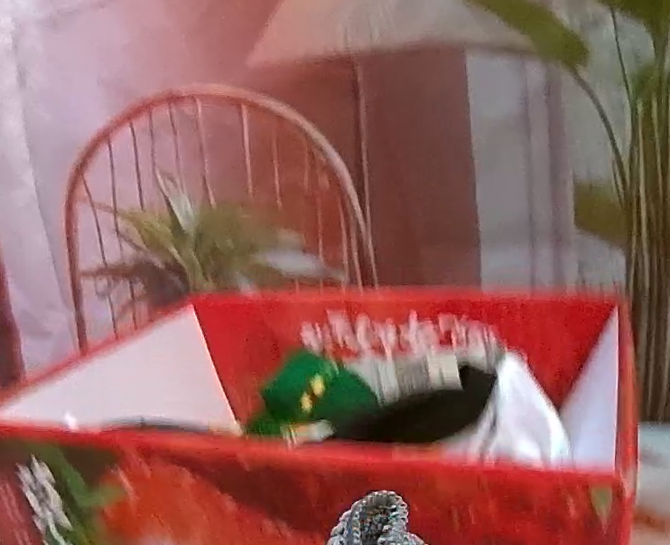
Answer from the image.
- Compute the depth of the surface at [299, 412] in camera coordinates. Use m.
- 0.398 m
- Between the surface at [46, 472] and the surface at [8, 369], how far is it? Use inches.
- 29.2 in
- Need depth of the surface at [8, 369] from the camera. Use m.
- 0.913 m
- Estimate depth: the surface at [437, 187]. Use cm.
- 64.4 cm
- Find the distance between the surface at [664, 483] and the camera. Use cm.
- 38.7 cm
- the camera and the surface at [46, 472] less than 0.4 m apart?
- yep
